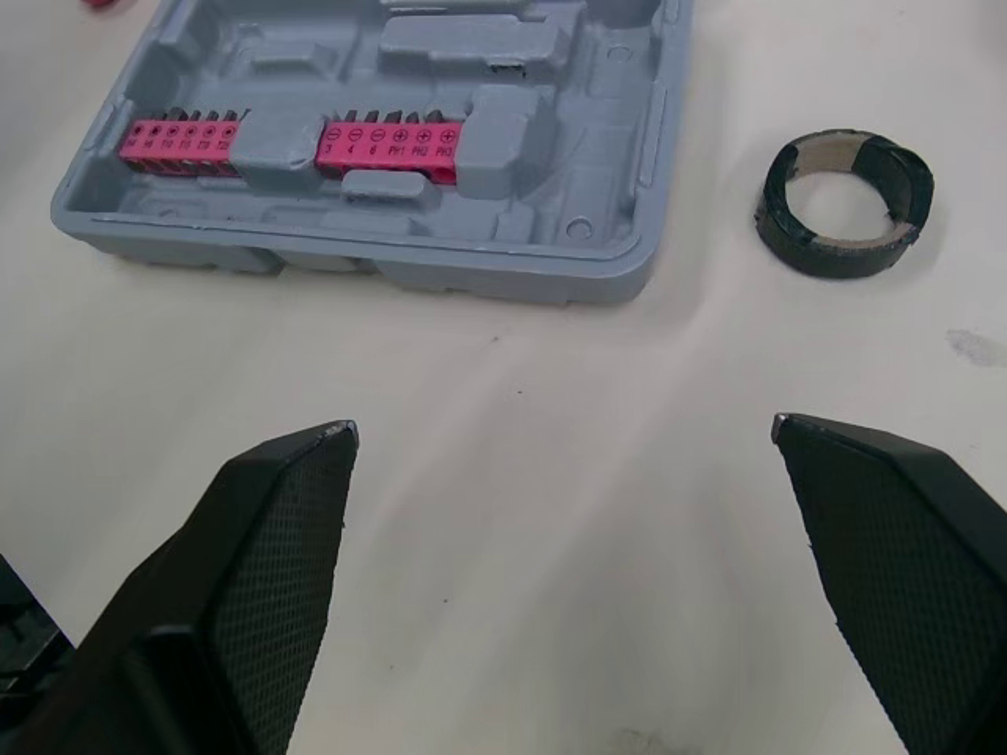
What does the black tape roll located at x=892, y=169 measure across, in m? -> 0.042 m
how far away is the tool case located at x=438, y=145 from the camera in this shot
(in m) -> 0.194 m
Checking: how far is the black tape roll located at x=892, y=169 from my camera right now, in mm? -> 177 mm
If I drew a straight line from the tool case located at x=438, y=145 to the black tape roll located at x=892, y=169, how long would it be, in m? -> 0.135 m
